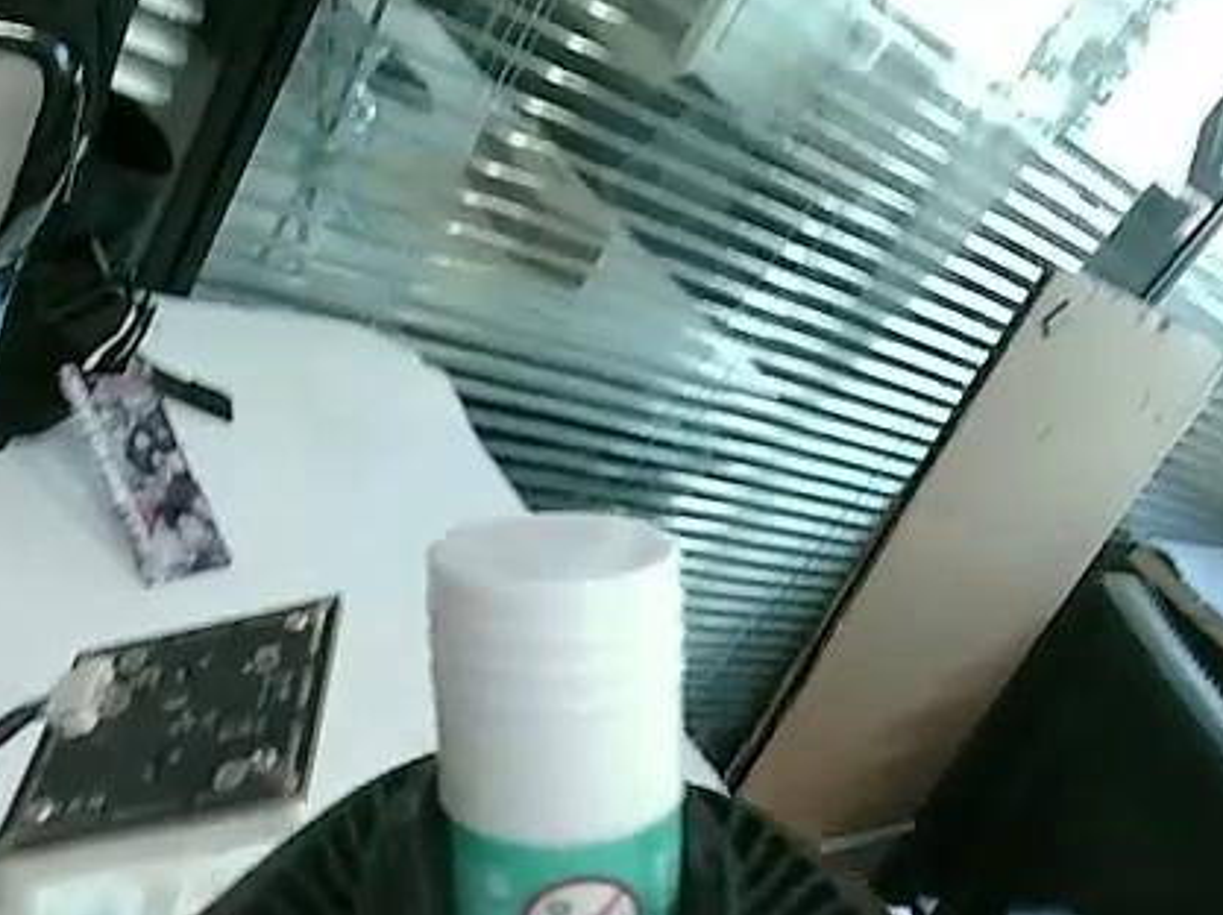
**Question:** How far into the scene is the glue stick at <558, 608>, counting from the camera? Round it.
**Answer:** It's roughly 11 cm from the lens.

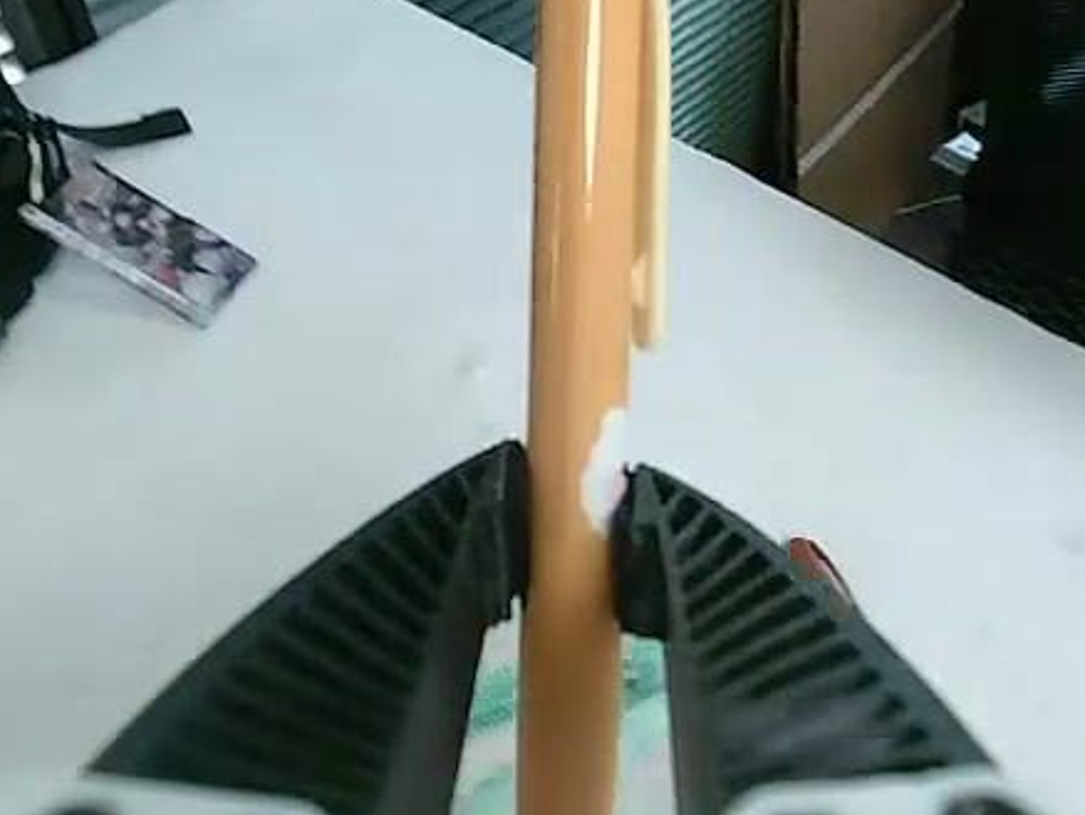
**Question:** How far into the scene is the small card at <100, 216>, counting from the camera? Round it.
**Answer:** It's roughly 59 cm from the lens.

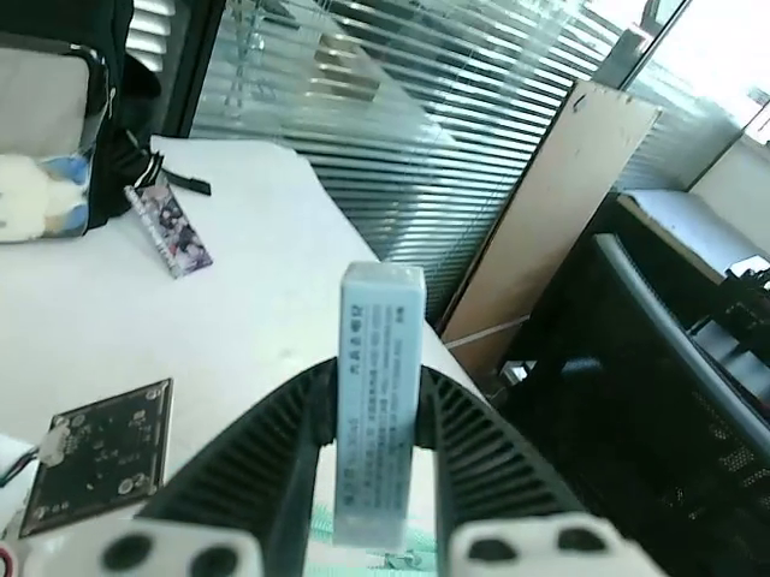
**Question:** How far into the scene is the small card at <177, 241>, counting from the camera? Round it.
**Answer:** It's roughly 58 cm from the lens.

